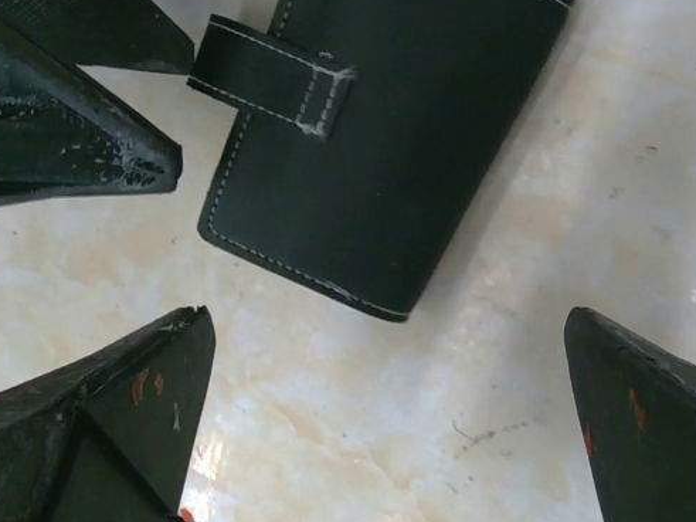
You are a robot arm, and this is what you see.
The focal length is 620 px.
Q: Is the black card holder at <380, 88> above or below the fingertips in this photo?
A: Above
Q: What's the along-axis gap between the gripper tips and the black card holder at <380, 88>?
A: 5.9 centimetres
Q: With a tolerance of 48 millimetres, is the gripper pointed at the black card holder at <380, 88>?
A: Yes
